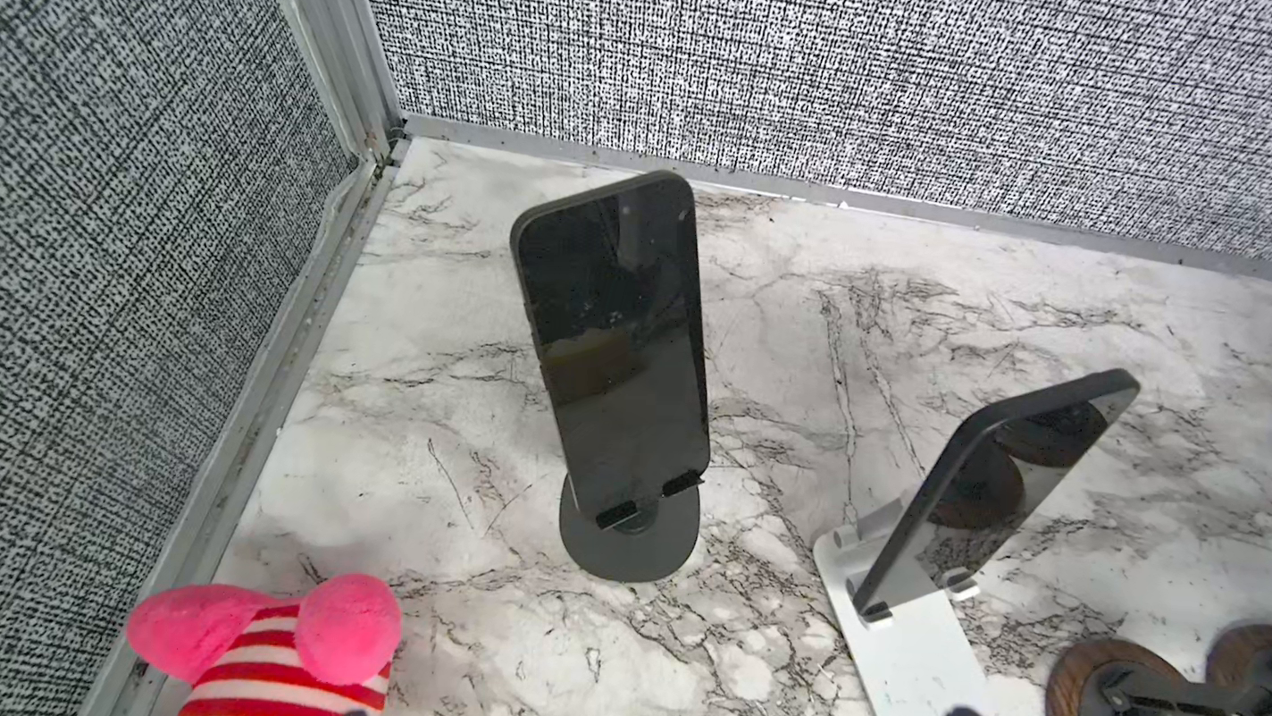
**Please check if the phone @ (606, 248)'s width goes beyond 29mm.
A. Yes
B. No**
A.

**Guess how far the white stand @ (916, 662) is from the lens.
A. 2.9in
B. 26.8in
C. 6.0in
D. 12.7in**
D.

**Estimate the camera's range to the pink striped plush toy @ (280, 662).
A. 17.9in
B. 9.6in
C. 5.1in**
B.

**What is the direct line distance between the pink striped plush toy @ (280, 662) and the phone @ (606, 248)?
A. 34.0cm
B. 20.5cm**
B.

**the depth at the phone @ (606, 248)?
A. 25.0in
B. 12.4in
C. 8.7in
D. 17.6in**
C.

